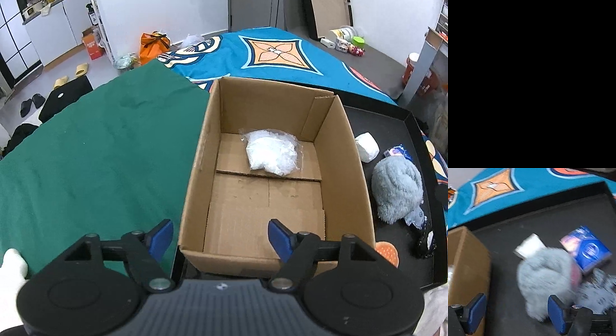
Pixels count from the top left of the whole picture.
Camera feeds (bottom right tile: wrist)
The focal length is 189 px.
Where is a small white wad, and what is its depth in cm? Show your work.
Pixel: (528, 246)
Edges: (517, 256), (540, 239)
Apparent size = √((540 - 517)² + (256 - 239)²) = 29 px
Physical size ≈ 4.5 cm
Depth = focal length · physical size / apparent size = 189 · 4.5 / 29 = 29.3 cm
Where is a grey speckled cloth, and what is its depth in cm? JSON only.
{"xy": [599, 290], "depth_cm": 22.3}
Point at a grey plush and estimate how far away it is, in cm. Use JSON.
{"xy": [545, 275], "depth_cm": 21.8}
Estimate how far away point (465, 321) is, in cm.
9.2
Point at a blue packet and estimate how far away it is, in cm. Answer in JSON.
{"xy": [587, 250], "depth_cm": 25.9}
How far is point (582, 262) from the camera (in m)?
0.254
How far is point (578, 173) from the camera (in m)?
0.411
